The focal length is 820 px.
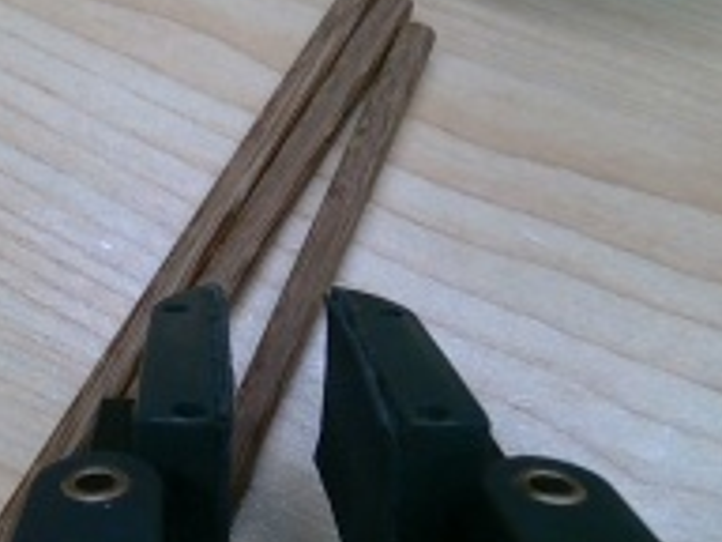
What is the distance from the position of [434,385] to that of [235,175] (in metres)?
0.075

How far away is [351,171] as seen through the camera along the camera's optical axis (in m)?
0.151

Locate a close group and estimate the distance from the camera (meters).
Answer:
(298,88), 0.155 meters

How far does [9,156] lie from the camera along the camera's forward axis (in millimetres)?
147

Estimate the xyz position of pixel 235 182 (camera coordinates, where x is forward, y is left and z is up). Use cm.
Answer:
(14.3, 2.2, 1.5)

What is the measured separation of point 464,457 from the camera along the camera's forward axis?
7.5 cm

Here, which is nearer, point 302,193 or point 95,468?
point 95,468

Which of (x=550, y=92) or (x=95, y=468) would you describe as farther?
(x=550, y=92)

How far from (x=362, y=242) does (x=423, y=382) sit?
2.67 inches

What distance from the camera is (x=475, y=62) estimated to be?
0.171m

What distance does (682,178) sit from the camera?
16.1 cm

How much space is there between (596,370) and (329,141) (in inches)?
2.38

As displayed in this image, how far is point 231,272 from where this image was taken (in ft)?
0.444

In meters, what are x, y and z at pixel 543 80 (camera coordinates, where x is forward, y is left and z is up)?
(0.170, -0.034, 0.036)

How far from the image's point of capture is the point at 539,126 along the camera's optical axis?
0.164 meters

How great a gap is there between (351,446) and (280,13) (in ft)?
0.372

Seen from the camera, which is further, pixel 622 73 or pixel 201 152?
pixel 622 73

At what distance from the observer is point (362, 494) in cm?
8.3
